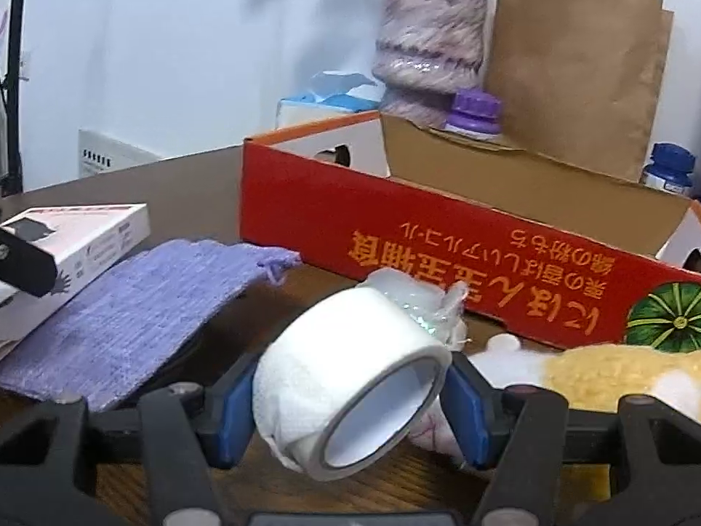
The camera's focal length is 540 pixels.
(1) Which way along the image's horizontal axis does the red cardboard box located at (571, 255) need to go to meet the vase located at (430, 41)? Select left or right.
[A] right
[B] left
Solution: [B]
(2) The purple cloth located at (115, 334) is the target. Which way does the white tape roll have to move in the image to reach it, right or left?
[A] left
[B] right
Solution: [A]
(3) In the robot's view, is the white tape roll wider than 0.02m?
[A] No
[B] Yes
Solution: [B]
